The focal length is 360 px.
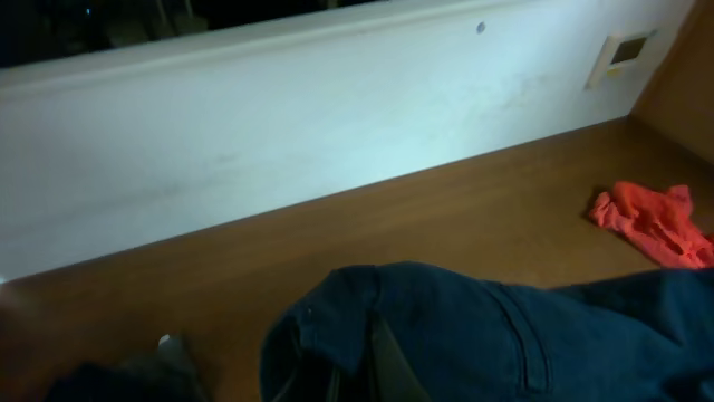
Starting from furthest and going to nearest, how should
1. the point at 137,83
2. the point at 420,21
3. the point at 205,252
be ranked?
the point at 205,252, the point at 420,21, the point at 137,83

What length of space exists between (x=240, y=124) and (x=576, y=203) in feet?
2.398

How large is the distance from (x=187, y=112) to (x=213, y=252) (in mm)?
296

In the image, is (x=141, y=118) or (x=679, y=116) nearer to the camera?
(x=141, y=118)

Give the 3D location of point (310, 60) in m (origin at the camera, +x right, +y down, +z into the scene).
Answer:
(-0.082, -0.239, 0.614)

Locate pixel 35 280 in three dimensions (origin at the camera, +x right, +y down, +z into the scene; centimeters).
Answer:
(-65.4, 16.0, 72.4)

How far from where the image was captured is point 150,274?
72.3cm

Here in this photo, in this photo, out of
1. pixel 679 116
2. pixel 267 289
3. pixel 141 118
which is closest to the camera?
pixel 141 118

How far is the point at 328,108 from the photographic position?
27.27 inches

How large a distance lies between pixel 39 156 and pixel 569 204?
1.012 meters

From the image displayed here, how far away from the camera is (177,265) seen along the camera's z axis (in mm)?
735

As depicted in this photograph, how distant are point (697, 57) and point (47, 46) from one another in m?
1.398

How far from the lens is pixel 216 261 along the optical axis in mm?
737

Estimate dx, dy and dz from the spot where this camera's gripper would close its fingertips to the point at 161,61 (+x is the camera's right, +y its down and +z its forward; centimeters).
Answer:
(-29.7, -24.4, 44.6)

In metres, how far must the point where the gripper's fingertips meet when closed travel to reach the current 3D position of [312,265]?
0.642

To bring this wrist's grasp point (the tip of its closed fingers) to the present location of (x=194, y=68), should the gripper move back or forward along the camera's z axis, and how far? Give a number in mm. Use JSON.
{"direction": "forward", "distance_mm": 467}

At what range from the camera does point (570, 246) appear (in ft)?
2.389

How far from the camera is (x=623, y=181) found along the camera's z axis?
847 millimetres

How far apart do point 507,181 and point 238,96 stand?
0.624 m

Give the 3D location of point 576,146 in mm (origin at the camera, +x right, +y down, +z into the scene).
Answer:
(567, -143, 938)

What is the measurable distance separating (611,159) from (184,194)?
1.005 m

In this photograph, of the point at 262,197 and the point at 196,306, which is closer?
the point at 196,306

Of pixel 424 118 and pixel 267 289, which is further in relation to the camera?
pixel 424 118

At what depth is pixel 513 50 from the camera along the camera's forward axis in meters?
0.741

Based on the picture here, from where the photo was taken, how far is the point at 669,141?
0.941 metres

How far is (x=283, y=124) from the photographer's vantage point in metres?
0.685

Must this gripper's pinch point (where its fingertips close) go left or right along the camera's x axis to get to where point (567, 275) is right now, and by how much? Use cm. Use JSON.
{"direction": "right", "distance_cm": 39.6}
